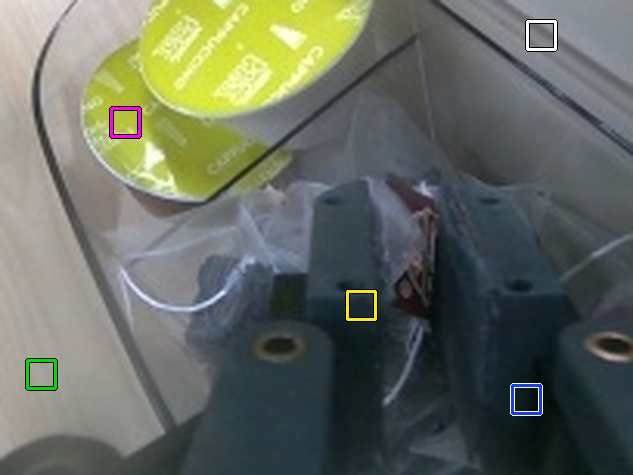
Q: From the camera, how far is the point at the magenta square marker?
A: Approximately 6.1 inches.
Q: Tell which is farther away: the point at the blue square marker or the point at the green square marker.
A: The point at the green square marker.
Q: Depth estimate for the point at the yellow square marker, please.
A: Approximately 3.0 inches.
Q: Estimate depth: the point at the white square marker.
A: Approximately 3.9 inches.
